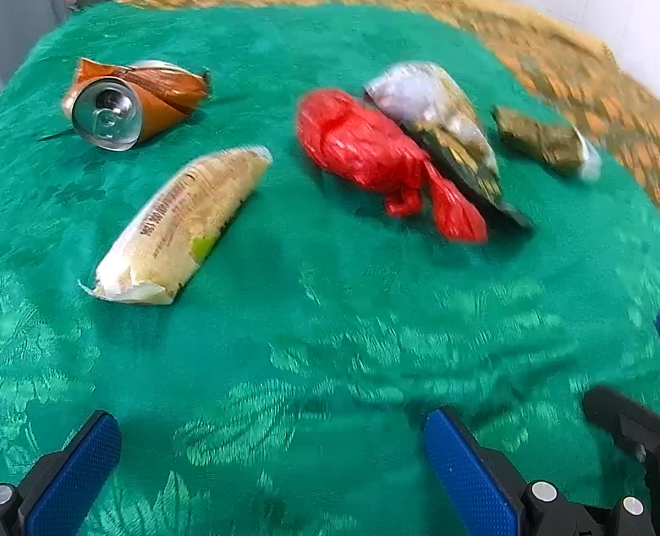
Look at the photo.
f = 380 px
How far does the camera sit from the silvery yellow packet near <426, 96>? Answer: approximately 7.5 in
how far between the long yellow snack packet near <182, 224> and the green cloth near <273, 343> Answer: approximately 2.2 in
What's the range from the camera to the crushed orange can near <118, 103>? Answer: approximately 7.0 in
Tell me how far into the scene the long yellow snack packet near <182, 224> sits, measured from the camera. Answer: approximately 5.2 in
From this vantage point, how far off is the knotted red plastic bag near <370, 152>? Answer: approximately 6.5 in
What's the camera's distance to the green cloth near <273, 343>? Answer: approximately 4.8 in
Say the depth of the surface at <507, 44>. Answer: approximately 22.6 in
